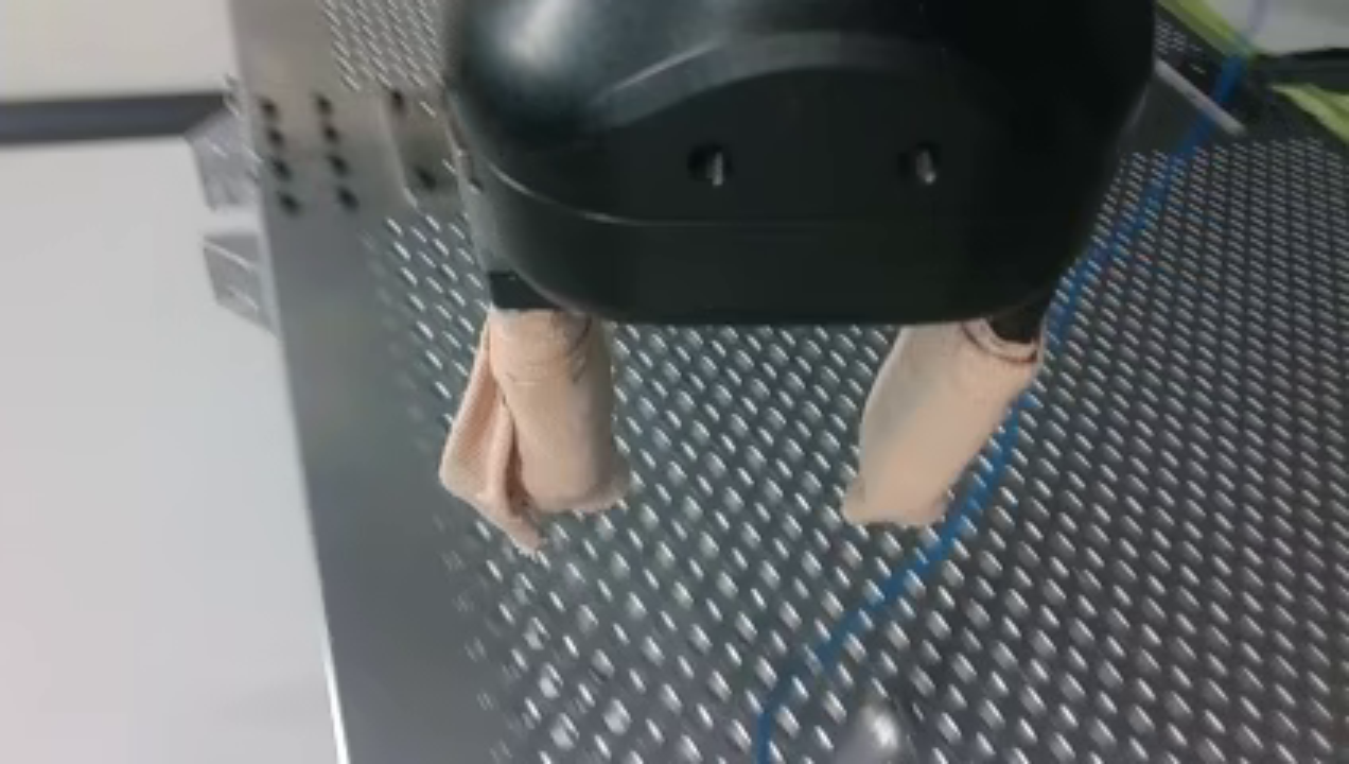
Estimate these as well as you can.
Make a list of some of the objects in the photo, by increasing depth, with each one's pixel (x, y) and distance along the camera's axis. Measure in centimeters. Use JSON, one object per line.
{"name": "shiny metal object", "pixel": [1159, 561], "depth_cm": 44.3}
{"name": "shiny metal object", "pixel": [1169, 74], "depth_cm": 78.7}

